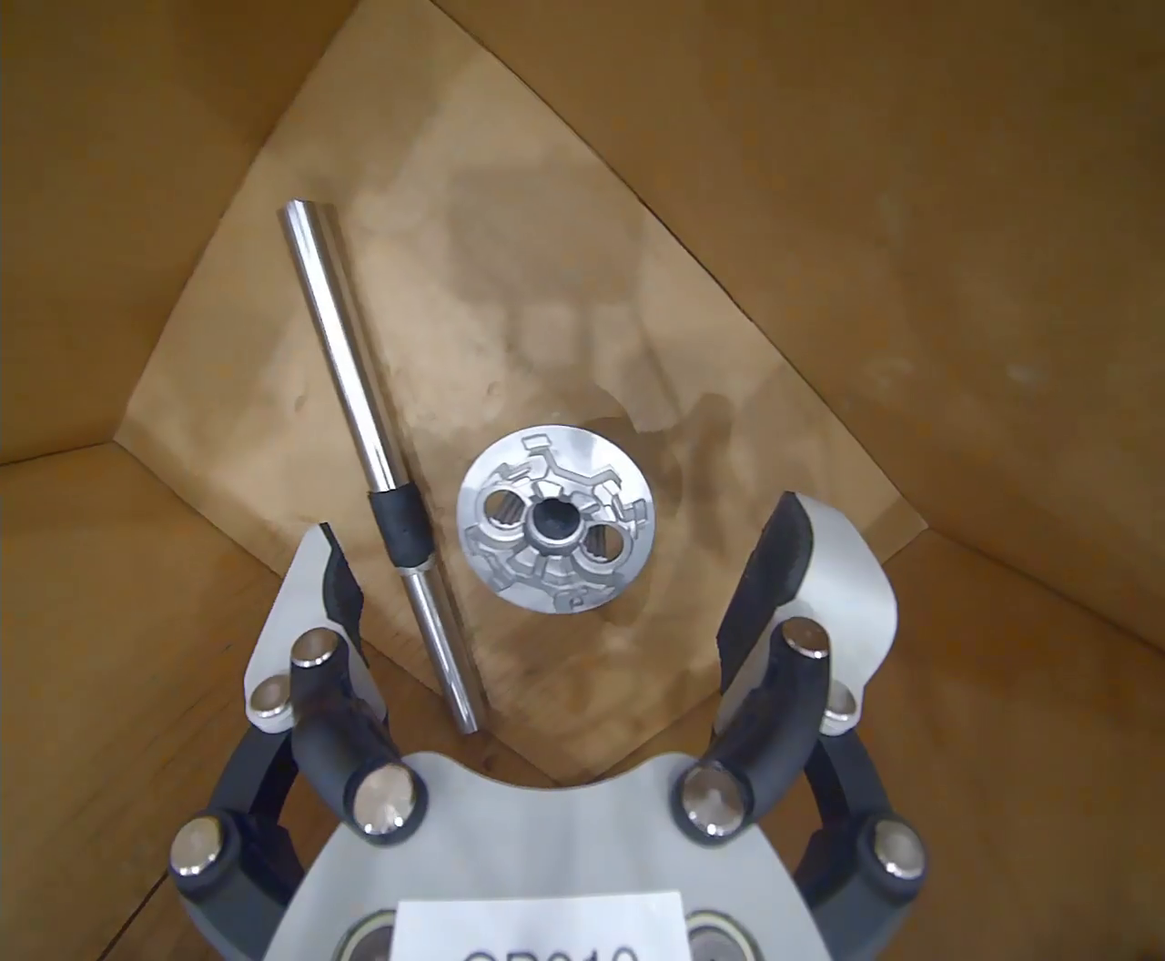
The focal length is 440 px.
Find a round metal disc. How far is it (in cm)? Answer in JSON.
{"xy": [556, 511], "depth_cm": 13.2}
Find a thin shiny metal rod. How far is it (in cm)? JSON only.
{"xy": [313, 245], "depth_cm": 15.2}
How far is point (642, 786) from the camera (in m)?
0.060
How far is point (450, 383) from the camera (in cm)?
17.5
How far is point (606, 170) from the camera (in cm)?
14.9
